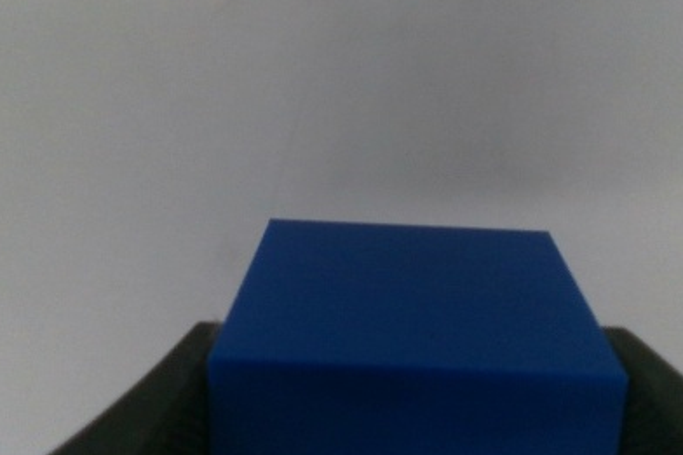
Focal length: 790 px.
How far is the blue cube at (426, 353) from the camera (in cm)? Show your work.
Physical span ≈ 5.3 cm
Opposite edges: (211, 353), (612, 353)
Span in pixels = 612 − 211 = 401 px
Depth = focal length × physical span / span in pixels = 790 × 5.3 / 401 = 10.4 cm
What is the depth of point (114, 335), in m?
0.206
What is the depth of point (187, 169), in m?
0.198
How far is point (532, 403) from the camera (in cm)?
9.7
